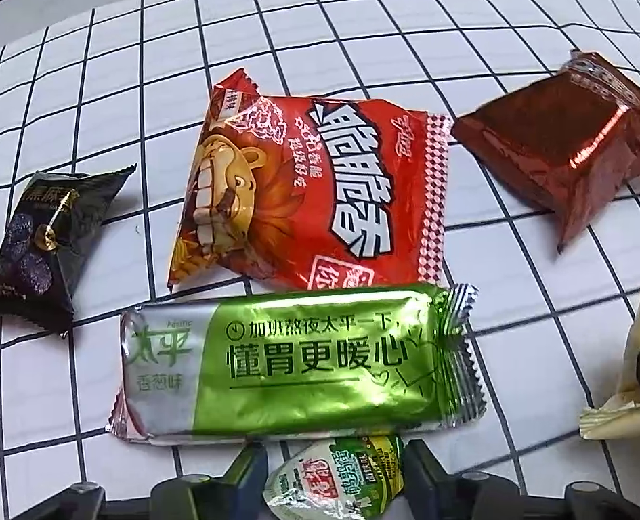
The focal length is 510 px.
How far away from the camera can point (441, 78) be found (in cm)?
25.6

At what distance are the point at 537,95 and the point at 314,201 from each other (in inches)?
4.41

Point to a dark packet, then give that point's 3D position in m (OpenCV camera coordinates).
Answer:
(49, 242), at (-0.103, -0.010, 0.175)

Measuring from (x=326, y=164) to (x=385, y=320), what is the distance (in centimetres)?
6.4

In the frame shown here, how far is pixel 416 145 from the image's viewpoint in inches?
8.13

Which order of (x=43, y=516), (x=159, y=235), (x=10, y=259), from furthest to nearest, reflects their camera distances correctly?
(x=159, y=235), (x=10, y=259), (x=43, y=516)

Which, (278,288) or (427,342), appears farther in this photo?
(278,288)

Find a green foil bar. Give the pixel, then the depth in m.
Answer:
(293, 370), 0.149 m

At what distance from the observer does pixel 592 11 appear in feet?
0.999

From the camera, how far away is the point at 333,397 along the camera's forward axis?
0.147 m

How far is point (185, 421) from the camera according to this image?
0.147 m

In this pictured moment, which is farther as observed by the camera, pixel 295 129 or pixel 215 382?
pixel 295 129

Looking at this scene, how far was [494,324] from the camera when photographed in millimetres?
183

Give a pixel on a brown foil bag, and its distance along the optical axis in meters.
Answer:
[571, 147], 0.183 meters

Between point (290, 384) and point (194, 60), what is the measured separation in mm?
206

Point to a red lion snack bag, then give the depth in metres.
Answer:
(313,194), 0.178 metres

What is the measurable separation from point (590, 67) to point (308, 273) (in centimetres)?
15.2

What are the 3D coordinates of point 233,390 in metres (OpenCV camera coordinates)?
(-0.026, 0.039, 0.148)

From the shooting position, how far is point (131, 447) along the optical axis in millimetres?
163

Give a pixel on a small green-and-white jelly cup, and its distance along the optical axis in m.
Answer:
[337,482], 0.137 m

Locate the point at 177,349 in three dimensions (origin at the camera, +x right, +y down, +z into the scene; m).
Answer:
(-0.044, 0.027, 0.153)

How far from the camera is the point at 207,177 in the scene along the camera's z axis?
173 mm
